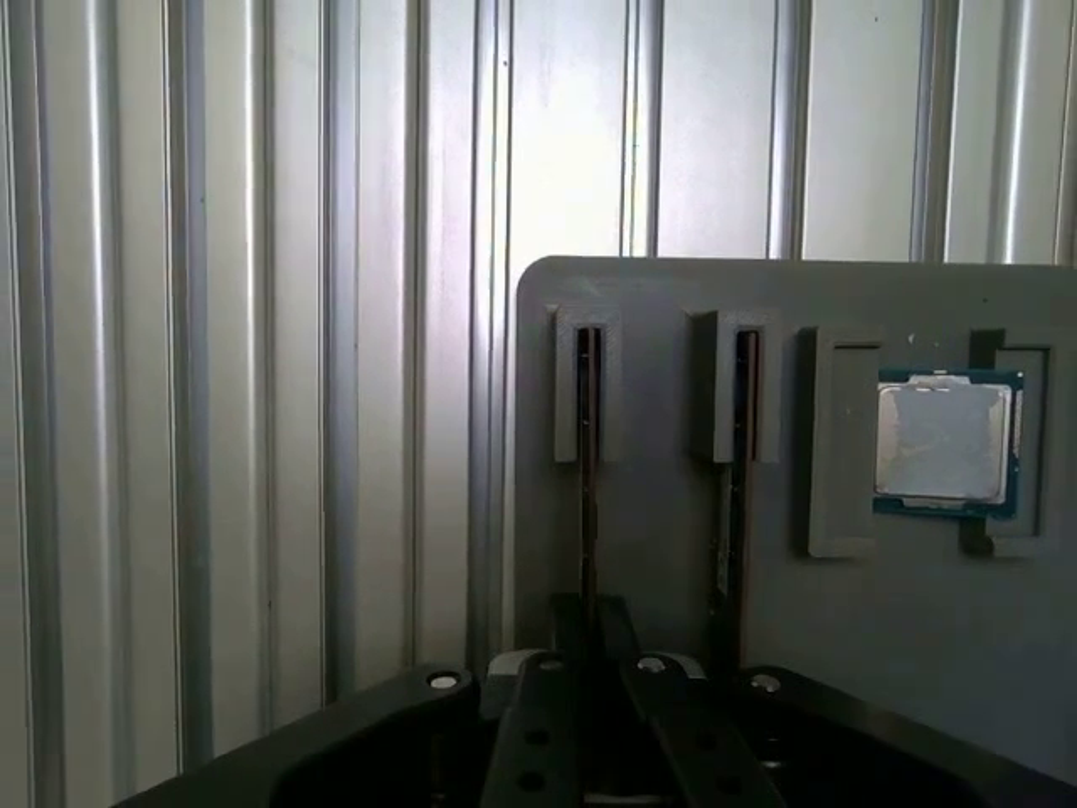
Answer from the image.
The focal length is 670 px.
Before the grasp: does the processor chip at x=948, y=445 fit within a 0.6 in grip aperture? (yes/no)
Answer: no
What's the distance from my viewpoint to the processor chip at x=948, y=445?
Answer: ~16 cm
